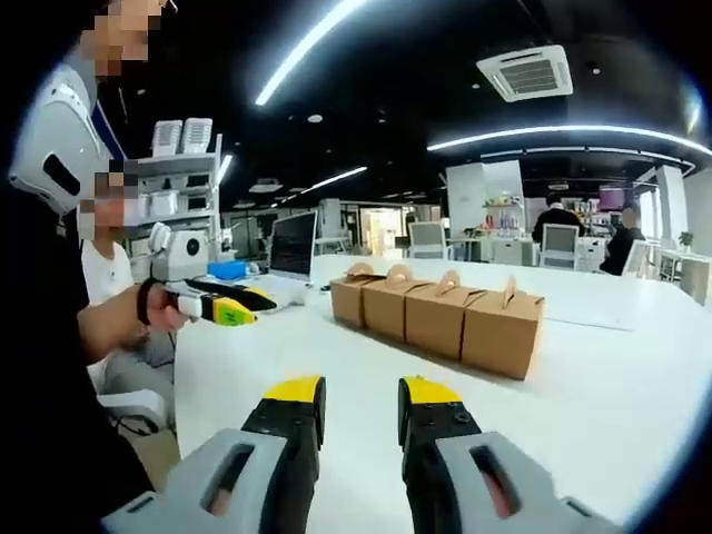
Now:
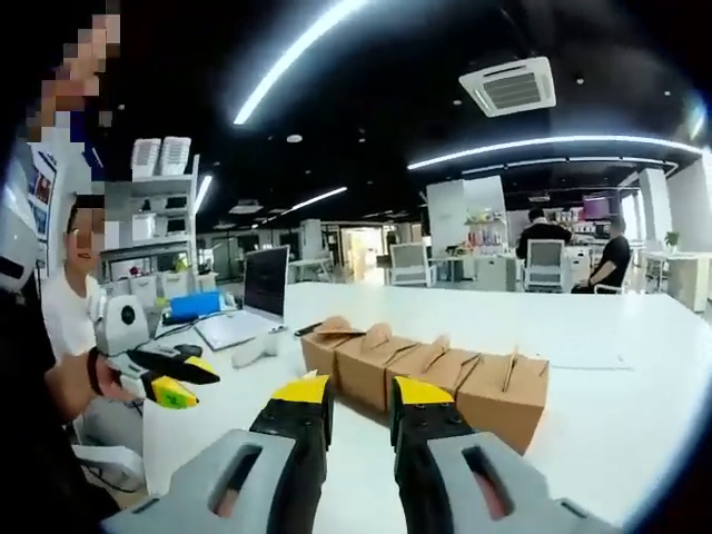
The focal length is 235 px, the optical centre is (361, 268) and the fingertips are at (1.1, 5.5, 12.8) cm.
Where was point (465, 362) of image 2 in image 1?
[472, 292]
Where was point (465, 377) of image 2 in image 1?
[472, 301]
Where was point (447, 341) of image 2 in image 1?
[457, 276]
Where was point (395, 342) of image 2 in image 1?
[413, 281]
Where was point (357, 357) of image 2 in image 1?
[381, 289]
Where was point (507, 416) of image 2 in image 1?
[508, 333]
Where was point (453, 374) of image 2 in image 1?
[462, 298]
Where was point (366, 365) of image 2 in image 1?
[389, 295]
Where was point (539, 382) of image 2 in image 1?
[534, 307]
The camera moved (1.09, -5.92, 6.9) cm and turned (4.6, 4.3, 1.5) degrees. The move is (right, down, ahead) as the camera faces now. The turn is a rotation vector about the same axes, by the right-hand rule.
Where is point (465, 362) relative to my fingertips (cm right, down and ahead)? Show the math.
Same point in image 1: (472, 292)
Lens distortion: too large to triangulate
Estimated depth ≈ 25.6 cm
Right of the camera ≈ 13.0 cm
Down from the camera ≈ 11.7 cm
Offset = (right, down, depth) − fingertips = (13.0, 11.7, 25.6) − (1.1, 5.5, 12.8) = (11.9, 6.2, 12.8) cm
Between the fingers? no
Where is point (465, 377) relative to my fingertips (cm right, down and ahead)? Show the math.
Same point in image 1: (472, 301)
Lens distortion: too large to triangulate
Estimated depth ≈ 22.7 cm
Right of the camera ≈ 11.8 cm
Down from the camera ≈ 12.4 cm
Offset = (right, down, depth) − fingertips = (11.8, 12.4, 22.7) − (1.1, 5.5, 12.8) = (10.7, 6.9, 9.9) cm
Between the fingers? no
